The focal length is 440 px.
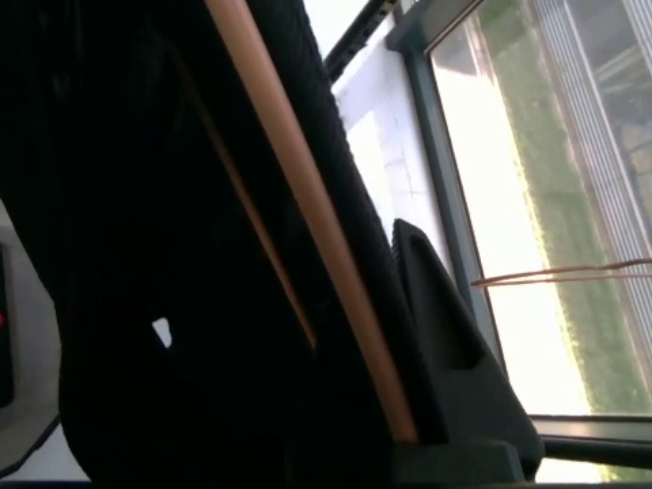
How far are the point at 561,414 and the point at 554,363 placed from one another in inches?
5.79

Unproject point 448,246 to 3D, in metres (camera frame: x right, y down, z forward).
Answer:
(0.428, 0.007, 1.511)

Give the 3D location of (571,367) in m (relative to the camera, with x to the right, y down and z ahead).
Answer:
(0.708, 0.355, 1.231)

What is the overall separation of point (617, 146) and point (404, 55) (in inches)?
35.09

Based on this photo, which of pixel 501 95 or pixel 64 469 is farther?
pixel 501 95

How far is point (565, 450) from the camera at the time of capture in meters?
1.103

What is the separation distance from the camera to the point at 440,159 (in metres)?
1.570

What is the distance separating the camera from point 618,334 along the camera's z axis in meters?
1.121

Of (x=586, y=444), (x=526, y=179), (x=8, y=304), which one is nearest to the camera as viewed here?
(x=8, y=304)

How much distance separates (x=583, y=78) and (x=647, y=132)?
24.4cm

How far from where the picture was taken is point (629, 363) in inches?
43.41

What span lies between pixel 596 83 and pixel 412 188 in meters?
0.623

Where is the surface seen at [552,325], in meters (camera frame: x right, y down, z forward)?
(0.676, 0.241, 1.279)

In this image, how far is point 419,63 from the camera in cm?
167.5

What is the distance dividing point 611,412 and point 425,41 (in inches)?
54.59

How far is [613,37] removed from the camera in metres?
1.097

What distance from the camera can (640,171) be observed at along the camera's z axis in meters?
1.052

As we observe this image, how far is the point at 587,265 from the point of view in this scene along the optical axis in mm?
1186

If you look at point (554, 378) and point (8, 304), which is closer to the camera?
point (8, 304)

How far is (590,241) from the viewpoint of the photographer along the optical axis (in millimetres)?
1174

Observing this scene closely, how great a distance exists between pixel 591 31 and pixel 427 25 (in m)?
0.600

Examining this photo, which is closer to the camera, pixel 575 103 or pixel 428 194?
pixel 575 103

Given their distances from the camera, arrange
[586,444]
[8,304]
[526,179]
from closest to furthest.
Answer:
1. [8,304]
2. [586,444]
3. [526,179]
